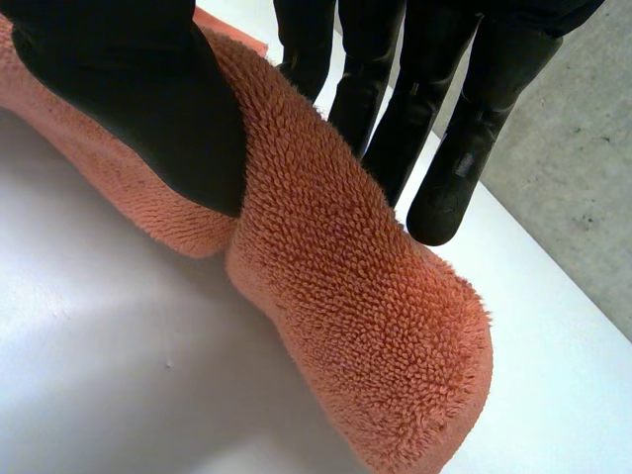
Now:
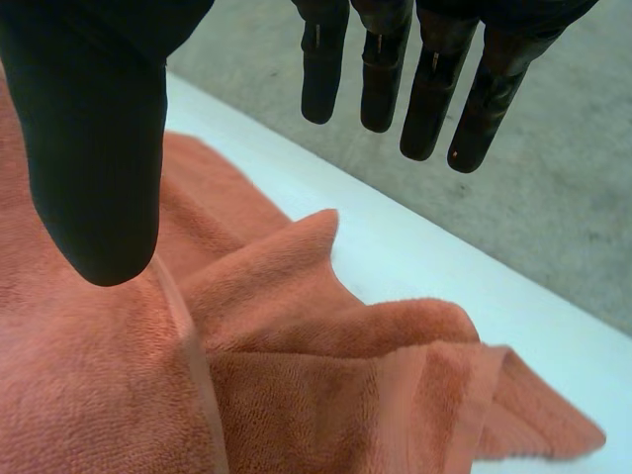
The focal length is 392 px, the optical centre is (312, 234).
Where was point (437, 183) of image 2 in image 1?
[562, 206]
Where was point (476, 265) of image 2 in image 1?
[576, 307]
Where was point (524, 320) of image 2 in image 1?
[616, 385]
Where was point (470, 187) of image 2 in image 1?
[599, 222]
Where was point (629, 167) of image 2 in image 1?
out of view
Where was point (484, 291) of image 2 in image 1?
[579, 338]
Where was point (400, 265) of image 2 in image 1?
[500, 282]
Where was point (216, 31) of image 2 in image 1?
out of view
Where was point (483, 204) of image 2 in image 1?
[607, 245]
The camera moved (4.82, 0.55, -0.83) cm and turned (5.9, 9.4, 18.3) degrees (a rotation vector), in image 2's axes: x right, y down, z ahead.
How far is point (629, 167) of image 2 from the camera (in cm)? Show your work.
Same point in image 1: out of view, so can't triangulate
Estimated depth ≈ 53.8 cm
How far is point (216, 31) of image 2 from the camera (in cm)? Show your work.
Same point in image 1: out of view, so can't triangulate
Estimated depth ≈ 80.6 cm
